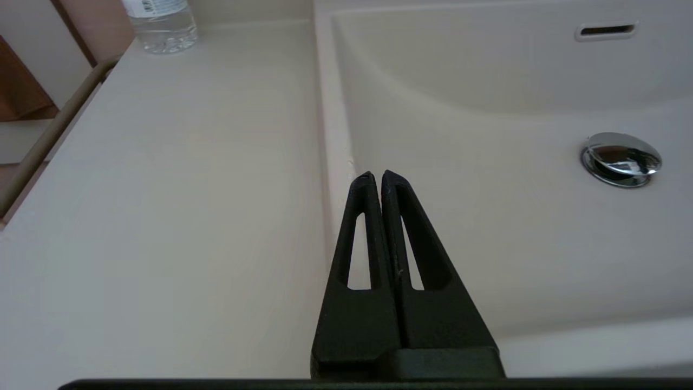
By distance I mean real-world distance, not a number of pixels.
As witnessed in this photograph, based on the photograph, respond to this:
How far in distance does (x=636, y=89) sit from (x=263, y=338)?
477 millimetres

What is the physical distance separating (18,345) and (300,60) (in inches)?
12.93

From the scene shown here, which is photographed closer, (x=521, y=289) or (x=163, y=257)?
(x=163, y=257)

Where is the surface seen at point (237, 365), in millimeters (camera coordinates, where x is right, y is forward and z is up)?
(-57, 183, -86)

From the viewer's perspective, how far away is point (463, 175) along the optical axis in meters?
0.35

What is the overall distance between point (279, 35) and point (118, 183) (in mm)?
262

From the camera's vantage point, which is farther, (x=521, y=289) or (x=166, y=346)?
(x=521, y=289)

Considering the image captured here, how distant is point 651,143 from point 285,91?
406 mm

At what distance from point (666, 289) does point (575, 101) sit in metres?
0.23

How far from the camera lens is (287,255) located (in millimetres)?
226

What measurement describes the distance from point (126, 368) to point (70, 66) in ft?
1.60

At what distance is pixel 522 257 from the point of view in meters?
0.30

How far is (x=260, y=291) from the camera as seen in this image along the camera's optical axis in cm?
21.0

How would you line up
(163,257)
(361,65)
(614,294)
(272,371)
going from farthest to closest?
1. (361,65)
2. (614,294)
3. (163,257)
4. (272,371)

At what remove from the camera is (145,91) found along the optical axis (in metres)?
0.36

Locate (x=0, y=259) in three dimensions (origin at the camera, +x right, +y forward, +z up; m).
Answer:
(-0.228, 0.229, -0.038)

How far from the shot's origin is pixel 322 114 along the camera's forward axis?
0.23m

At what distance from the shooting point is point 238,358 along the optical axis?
0.18 metres

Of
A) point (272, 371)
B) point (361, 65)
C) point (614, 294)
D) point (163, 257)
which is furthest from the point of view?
point (361, 65)

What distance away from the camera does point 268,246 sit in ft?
0.76

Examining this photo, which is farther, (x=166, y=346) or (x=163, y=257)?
(x=163, y=257)

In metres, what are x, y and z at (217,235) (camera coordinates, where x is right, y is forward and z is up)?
(-0.087, 0.237, -0.023)

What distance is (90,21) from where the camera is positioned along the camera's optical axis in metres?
0.45
